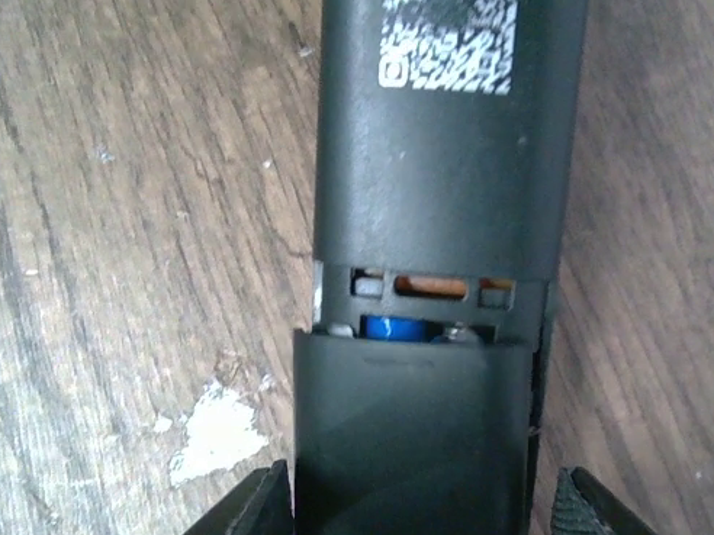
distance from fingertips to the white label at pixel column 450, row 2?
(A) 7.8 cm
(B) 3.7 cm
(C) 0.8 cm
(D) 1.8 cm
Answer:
A
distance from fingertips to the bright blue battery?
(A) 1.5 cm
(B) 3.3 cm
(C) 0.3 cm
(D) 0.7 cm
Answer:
B
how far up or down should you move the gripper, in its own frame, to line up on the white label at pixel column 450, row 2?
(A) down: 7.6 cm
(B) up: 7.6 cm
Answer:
B
